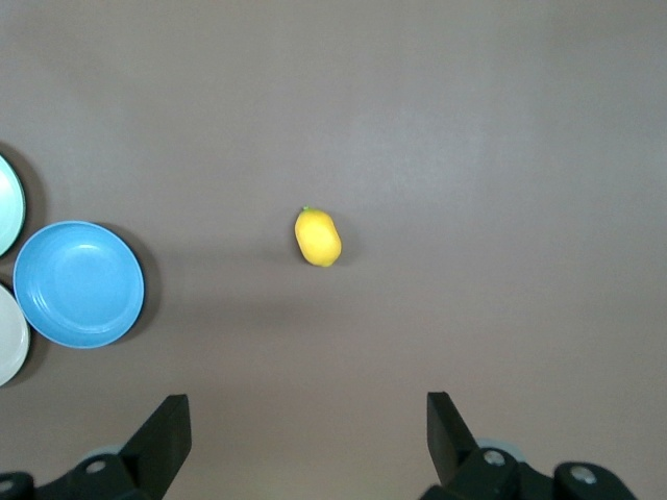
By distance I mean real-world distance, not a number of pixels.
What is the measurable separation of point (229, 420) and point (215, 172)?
0.409m

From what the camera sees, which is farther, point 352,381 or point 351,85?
point 352,381

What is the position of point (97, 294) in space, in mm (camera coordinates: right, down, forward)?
(-379, 68, 636)

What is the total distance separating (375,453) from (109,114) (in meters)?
0.693

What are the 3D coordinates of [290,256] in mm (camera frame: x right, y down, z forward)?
(-72, 8, 638)

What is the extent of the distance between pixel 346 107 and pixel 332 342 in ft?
1.206

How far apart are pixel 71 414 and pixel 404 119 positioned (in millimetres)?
730

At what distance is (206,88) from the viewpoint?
606mm

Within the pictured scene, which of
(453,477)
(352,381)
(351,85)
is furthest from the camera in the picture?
(352,381)

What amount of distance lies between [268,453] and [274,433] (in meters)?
0.038

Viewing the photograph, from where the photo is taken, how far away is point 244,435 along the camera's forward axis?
2.219 feet

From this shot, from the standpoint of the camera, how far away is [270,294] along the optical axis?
64.6 centimetres

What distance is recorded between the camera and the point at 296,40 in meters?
0.596

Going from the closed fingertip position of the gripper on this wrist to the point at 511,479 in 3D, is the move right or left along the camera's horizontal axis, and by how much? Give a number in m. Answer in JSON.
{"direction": "right", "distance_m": 0.053}

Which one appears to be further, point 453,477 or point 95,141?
point 95,141

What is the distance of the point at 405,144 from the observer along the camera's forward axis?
2.015ft

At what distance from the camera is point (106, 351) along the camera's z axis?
0.659m

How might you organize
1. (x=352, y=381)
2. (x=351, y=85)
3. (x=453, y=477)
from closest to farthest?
1. (x=453, y=477)
2. (x=351, y=85)
3. (x=352, y=381)

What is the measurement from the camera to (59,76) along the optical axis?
0.605 metres

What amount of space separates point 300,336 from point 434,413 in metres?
0.532

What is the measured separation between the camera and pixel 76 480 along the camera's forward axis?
0.098 meters

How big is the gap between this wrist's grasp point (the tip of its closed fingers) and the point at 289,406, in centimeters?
54.7

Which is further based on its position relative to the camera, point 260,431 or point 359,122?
point 260,431

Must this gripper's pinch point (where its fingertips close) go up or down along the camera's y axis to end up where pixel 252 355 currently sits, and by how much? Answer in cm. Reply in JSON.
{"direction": "down", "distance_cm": 11.0}

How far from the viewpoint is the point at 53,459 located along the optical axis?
0.685 m

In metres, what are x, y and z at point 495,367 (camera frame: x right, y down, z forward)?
(0.261, 0.189, 0.657)

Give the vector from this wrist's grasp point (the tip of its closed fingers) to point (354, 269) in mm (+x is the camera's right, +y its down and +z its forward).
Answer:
(40, -32, 476)
